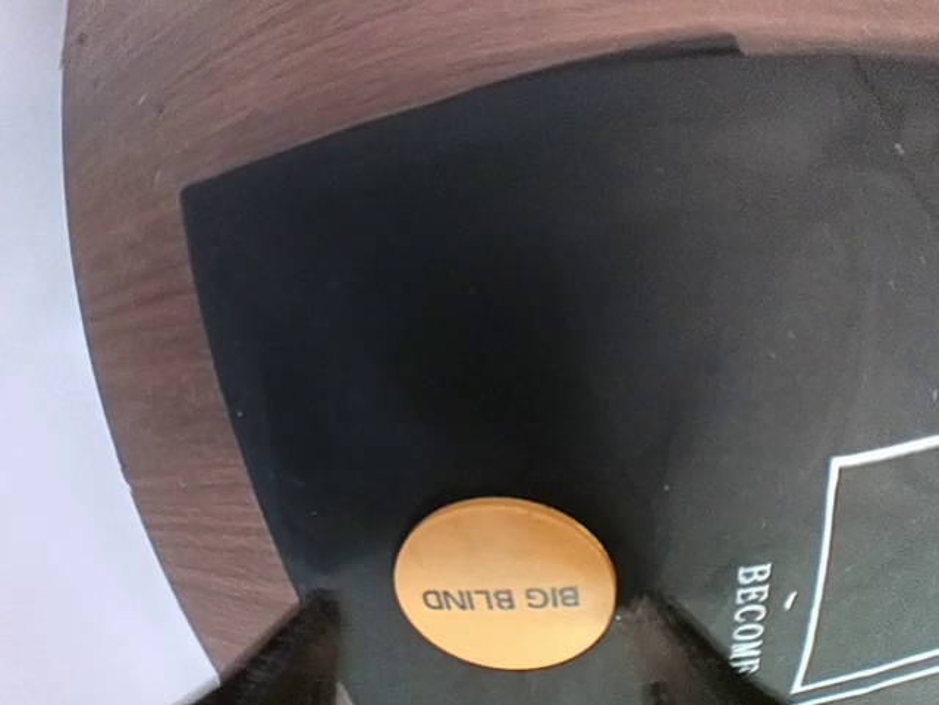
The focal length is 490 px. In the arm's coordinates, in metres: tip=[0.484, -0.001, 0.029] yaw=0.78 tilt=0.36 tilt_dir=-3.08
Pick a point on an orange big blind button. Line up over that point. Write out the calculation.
Orange big blind button: pixel (503, 580)
Spot straight below the gripper: (496, 600)
Offset right in the image ≈ 0.001 m
Offset up in the image ≈ 0.006 m
Image right, in the arm's axes = (cos(yaw), sin(yaw)) = (cos(0.78), sin(0.78)) = (0.711, 0.703)
Image up, in the arm's axes = (-sin(yaw), cos(yaw)) = (-0.703, 0.711)
Move = offset right × image right + offset up × image up = 0.001 × (0.711, 0.703) + 0.006 × (-0.703, 0.711) = (-0.004, 0.005) m
Goal = tip + move = (0.484, -0.001) + (-0.004, 0.005) = (0.480, 0.004) m
Length of the move = √((-0.004)² + 0.005²) = 0.006 m
Lined up before moving (within 0.02 m)? 0.006 < 0.02, so yes
